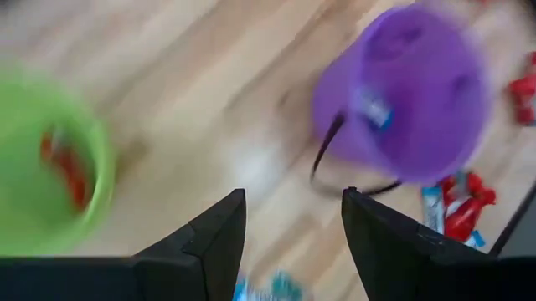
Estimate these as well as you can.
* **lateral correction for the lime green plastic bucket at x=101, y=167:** 14.0 cm to the left
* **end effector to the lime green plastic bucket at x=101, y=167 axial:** 9.3 cm
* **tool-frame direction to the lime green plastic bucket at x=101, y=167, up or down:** down
